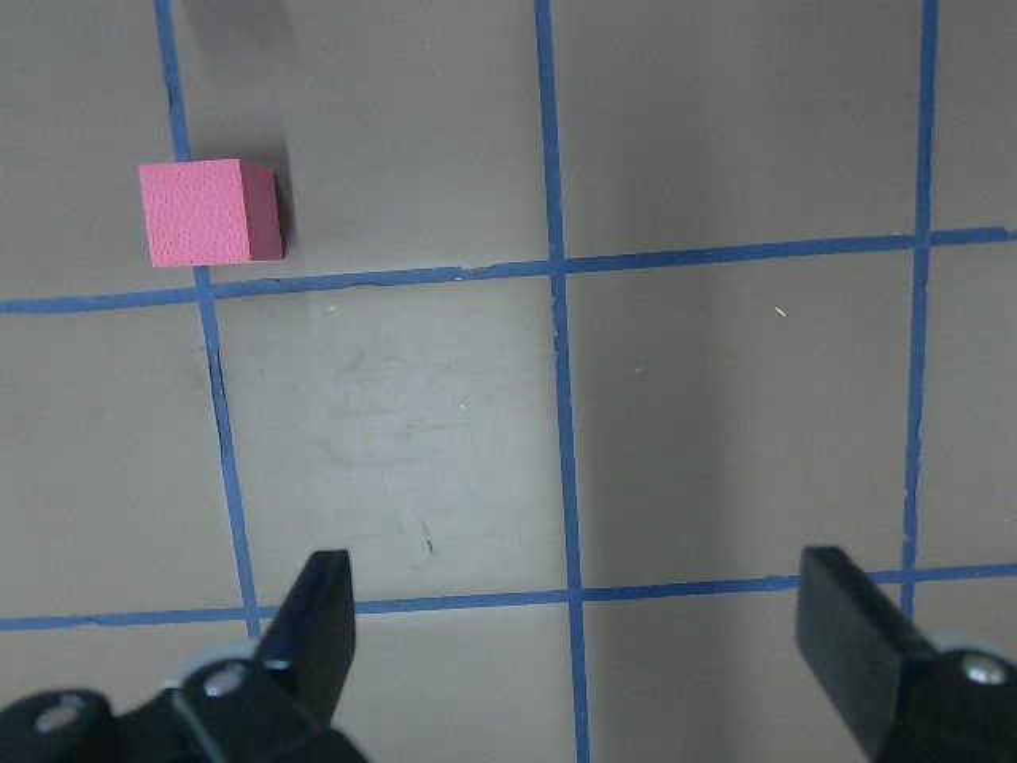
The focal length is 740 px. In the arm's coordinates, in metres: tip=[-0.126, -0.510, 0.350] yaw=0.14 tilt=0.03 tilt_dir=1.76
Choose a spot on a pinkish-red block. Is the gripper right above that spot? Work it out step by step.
Pinkish-red block: pixel (208, 212)
Going straight down, the gripper lands at: (551, 344)
Error right in the picture ≈ -0.200 m
Error up in the picture ≈ 0.090 m
Picture right, in the arm's axes = (cos(yaw), sin(yaw)) = (cos(0.14), sin(0.14)) = (0.990, 0.140)
Picture up, in the arm's axes = (-sin(yaw), cos(yaw)) = (-0.140, 0.990)
Move = error right * picture right + error up * picture up = -0.200 * (0.990, 0.140) + 0.090 * (-0.140, 0.990) = (-0.211, 0.061) m
Target = tip + move = (-0.126, -0.510) + (-0.211, 0.061) = (-0.337, -0.449) m
Distance to move = sqrt((-0.211)^2 + 0.061^2) = 0.220 m
Lined up (within 0.02 m)? 0.220 >= 0.02, so no
